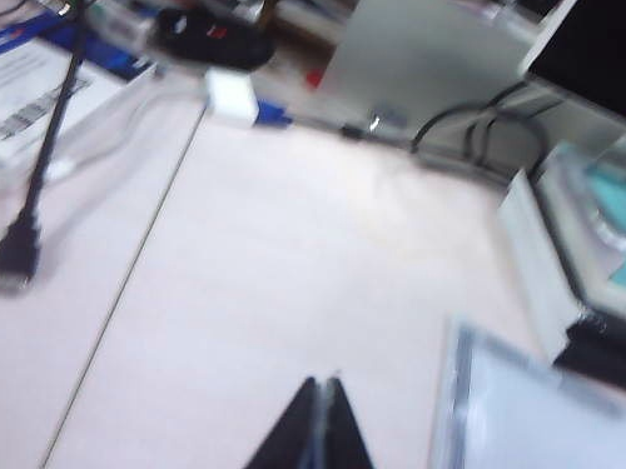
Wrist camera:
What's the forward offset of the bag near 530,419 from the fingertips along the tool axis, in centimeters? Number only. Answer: 19.9
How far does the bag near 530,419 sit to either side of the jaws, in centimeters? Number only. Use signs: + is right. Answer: 11.3
